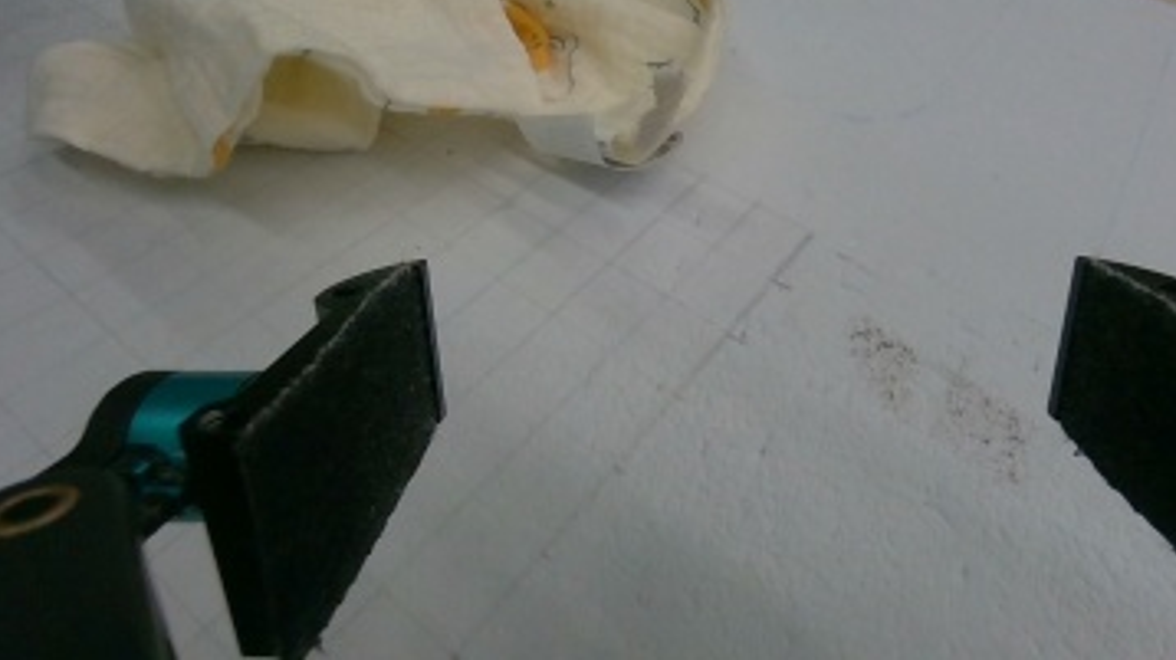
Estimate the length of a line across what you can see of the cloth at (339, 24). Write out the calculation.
True span ≈ 18.3 cm
Edges: (129, 24), (724, 24)
Span in pixels = 724 - 129 = 595 px
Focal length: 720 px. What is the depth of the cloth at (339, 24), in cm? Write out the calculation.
Depth = focal length · true span / span in pixels = 720 · 18.3 / 595 = 22.1 cm
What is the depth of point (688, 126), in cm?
24.6
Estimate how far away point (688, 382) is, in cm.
17.5
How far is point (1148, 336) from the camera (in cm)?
8.0
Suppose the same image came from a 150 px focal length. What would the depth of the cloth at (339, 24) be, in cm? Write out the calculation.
Depth = focal length · true span / span in pixels = 150 · 18.3 / 595 = 4.6 cm
